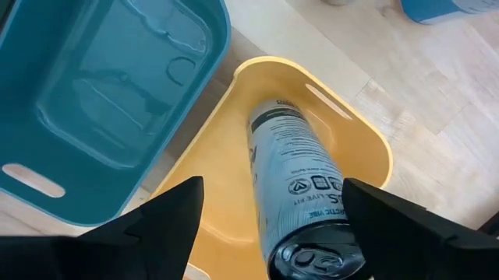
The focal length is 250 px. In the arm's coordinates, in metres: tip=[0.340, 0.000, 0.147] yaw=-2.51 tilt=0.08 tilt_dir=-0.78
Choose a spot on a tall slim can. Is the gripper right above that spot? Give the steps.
Tall slim can: pixel (300, 186)
Going straight down, the gripper lands at: (269, 151)
Offset right in the picture ≈ 0.012 m
Offset up in the picture ≈ -0.005 m
Picture right, in the arm's axes = (cos(yaw), sin(yaw)) = (cos(-2.51), sin(-2.51)) = (-0.807, -0.590)
Picture up, in the arm's axes = (-sin(yaw), cos(yaw)) = (0.590, -0.807)
Move = offset right * picture right + offset up * picture up = 0.012 * (-0.807, -0.590) + (-0.005) * (0.590, -0.807) = (-0.013, -0.003) m
Target = tip + move = (0.340, 0.000) + (-0.013, -0.003) = (0.327, -0.003) m
Length of the move = sqrt((-0.013)^2 + (-0.003)^2) = 0.013 m
Lined up (within 0.02 m)? 0.013 < 0.02, so yes
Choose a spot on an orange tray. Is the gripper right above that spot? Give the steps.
Orange tray: pixel (366, 140)
Going straight down, the gripper lands at: (269, 151)
Offset right in the picture ≈ 0.080 m
Offset up in the picture ≈ -0.006 m (as if seen from straight overhead; perspective puts the point's pixel above the landing spot)
Picture right, in the arm's axes = (cos(yaw), sin(yaw)) = (cos(-2.51), sin(-2.51)) = (-0.807, -0.590)
Picture up, in the arm's axes = (-sin(yaw), cos(yaw)) = (0.590, -0.807)
Move = offset right * picture right + offset up * picture up = 0.080 * (-0.807, -0.590) + (-0.006) * (0.590, -0.807) = (-0.068, -0.042) m
Target = tip + move = (0.340, 0.000) + (-0.068, -0.042) = (0.272, -0.042) m
Length of the move = sqrt((-0.068)^2 + (-0.042)^2) = 0.080 m
Lined up (within 0.02 m)? 0.080 >= 0.02, so no
